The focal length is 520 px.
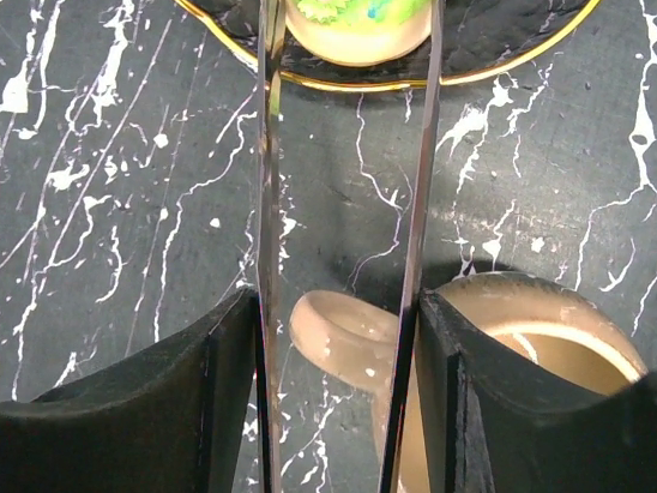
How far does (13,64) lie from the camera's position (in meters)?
0.269

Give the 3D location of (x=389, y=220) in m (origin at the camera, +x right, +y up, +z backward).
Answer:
(0.029, 0.013, -0.247)

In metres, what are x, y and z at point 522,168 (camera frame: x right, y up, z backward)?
(0.090, 0.036, -0.236)

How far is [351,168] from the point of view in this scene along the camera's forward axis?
0.248m

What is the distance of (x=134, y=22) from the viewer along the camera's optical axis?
258 mm

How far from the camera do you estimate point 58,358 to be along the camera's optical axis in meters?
0.279

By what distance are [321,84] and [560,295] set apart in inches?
5.52

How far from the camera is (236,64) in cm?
25.2

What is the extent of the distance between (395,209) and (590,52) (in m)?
0.114

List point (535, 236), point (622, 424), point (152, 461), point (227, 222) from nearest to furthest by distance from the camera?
point (622, 424), point (152, 461), point (535, 236), point (227, 222)

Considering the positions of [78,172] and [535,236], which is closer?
[535,236]

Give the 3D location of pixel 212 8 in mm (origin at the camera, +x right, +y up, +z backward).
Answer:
(-54, 111, -244)

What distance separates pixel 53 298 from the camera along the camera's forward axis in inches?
10.88

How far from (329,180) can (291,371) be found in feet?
0.314

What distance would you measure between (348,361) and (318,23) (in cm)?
12.5

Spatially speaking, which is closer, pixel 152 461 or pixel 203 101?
pixel 152 461

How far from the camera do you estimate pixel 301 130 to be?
25.0 centimetres

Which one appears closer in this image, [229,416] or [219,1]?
[229,416]

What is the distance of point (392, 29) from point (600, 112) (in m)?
0.107

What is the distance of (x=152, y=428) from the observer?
0.235 feet

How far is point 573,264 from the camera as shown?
235 mm

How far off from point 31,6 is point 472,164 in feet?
0.761

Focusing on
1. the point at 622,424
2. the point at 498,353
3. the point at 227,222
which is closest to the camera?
the point at 622,424
